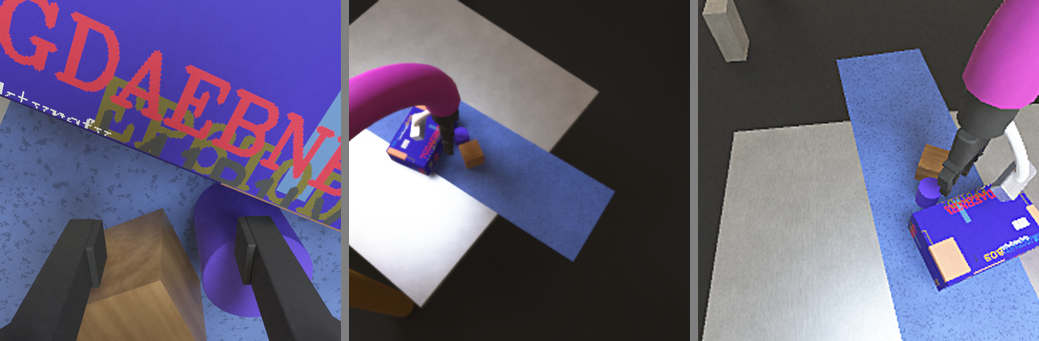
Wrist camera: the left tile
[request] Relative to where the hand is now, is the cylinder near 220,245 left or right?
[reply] right
